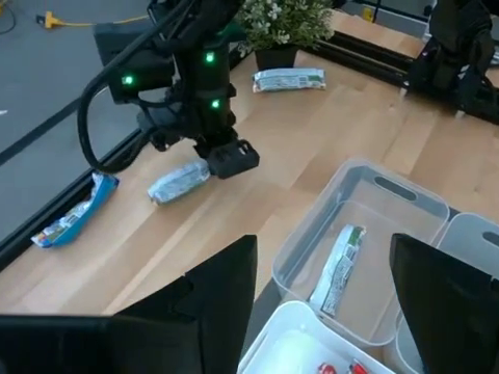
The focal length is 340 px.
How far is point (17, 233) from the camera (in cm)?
43.2
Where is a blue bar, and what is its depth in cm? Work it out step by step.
Pixel: (72, 213)
Edges: (44, 248), (114, 175)
Span in pixels = sqrt((114 - 44)^2 + (248 - 175)^2) = 101 px
Actual span ≈ 12.8 cm
Distance = focal length * actual span / span in pixels = 340 * 12.8 / 101 = 43.1 cm
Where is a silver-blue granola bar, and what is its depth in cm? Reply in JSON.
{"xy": [178, 183], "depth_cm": 49.1}
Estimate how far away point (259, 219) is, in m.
0.474
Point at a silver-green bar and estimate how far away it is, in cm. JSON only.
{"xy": [340, 272], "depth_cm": 39.9}
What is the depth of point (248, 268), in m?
0.092
